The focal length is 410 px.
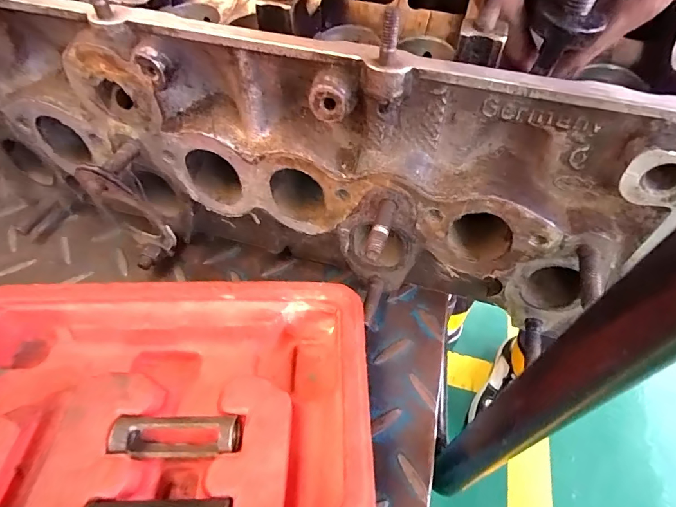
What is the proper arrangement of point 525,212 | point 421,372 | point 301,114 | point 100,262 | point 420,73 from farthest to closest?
point 100,262 > point 421,372 > point 301,114 > point 525,212 > point 420,73

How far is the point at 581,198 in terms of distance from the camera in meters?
0.172

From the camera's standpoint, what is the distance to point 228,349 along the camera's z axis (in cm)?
20.5

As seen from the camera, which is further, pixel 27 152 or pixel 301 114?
pixel 27 152

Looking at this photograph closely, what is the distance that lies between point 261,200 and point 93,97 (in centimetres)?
8.8

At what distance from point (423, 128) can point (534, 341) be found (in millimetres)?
129

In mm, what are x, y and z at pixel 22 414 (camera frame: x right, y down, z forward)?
(-131, 66, 174)

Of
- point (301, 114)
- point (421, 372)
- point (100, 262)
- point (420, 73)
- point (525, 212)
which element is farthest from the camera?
point (100, 262)

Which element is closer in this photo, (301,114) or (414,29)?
(301,114)

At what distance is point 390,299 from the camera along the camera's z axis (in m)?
0.244

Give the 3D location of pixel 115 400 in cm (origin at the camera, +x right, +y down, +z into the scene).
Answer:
(-9.3, 6.2, 17.5)

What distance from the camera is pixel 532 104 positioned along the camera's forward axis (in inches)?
5.83

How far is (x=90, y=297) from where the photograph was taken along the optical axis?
0.207 metres

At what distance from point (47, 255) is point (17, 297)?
2.55 inches

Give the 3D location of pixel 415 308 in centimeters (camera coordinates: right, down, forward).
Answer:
(4.6, 3.2, 23.9)

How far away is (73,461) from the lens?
6.21 inches

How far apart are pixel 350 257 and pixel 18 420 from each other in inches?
6.37

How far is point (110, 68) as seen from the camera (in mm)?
175

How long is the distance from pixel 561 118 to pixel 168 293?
19.0 centimetres

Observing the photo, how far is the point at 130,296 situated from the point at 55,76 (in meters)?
0.118

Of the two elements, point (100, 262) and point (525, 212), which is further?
point (100, 262)

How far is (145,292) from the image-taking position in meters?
0.207

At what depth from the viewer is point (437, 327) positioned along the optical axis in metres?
0.231
